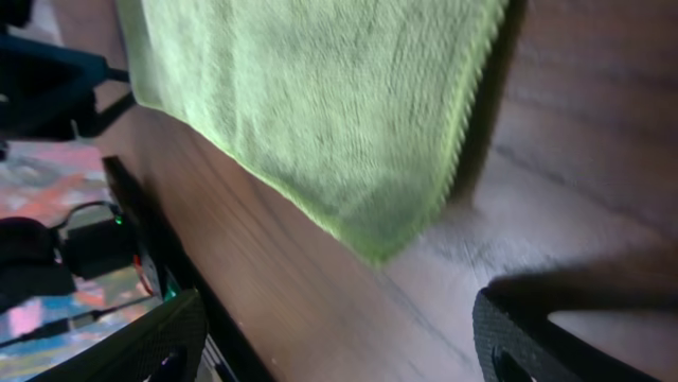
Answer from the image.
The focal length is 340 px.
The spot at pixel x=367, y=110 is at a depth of 10.9 centimeters.
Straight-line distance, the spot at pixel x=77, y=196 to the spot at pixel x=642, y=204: 138.3 centimeters.
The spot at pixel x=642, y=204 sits 6.5 centimeters from the camera.
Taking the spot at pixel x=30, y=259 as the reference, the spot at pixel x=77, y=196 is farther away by 78.0 centimeters.
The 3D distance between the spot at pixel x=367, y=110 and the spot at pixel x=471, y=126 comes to 3.4 centimeters.
